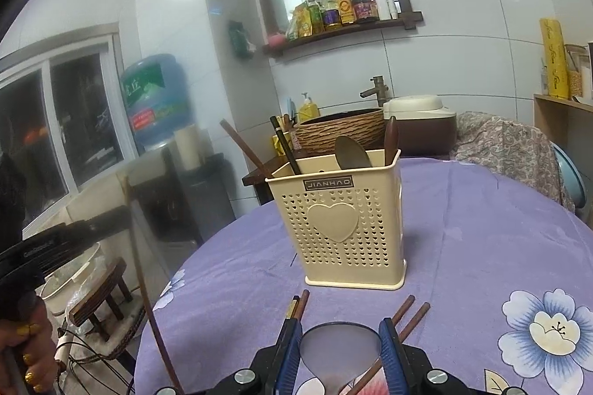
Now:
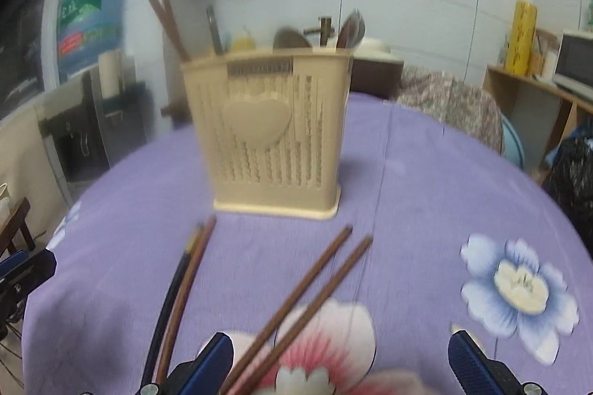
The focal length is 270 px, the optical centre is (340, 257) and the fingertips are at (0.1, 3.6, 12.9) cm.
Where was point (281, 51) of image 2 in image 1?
[342, 170]
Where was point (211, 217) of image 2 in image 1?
[304, 291]
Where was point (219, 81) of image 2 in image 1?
[299, 192]
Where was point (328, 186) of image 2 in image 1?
[394, 264]
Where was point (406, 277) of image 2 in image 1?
[455, 334]
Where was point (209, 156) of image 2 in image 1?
[299, 246]
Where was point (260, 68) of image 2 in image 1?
[329, 183]
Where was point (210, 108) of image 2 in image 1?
[295, 212]
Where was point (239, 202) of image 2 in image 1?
[326, 279]
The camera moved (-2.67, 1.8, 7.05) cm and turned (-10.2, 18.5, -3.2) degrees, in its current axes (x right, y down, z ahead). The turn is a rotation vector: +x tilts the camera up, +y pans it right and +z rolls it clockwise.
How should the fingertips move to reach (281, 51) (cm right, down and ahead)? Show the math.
Same point in image 1: (342, 170)
Lens distortion: too large to triangulate
Depth by eye ≈ 14.4 cm
Right of the camera ≈ -4.1 cm
Down from the camera ≈ -14.3 cm
Offset = (right, down, depth) - fingertips = (-4.1, -14.3, 14.4) - (0.1, 3.6, 12.9) = (-4.2, -17.9, 1.5) cm
If I closed now, would that point be between the fingertips? no
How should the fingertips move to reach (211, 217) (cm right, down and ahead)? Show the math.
Same point in image 1: (304, 291)
Lens distortion: too large to triangulate
Depth by eye ≈ 24.5 cm
Right of the camera ≈ -12.9 cm
Down from the camera ≈ -4.0 cm
Offset = (right, down, depth) - fingertips = (-12.9, -4.0, 24.5) - (0.1, 3.6, 12.9) = (-13.0, -7.6, 11.6) cm
If I closed now, would that point be between the fingertips? no
